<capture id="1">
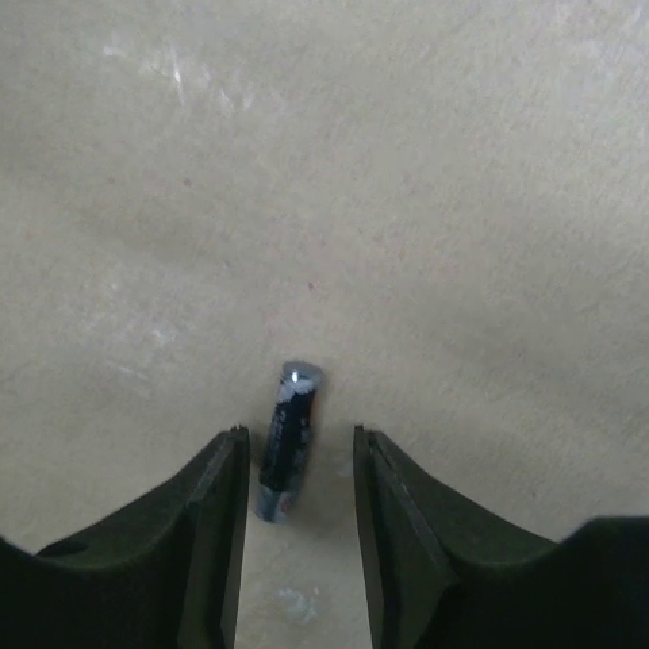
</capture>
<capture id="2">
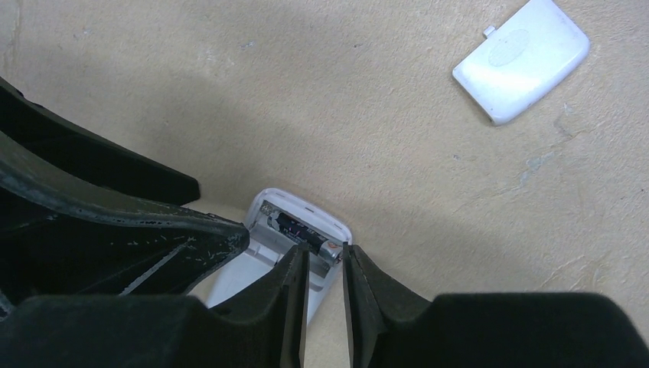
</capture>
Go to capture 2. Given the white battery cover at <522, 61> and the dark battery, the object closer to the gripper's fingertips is the dark battery.
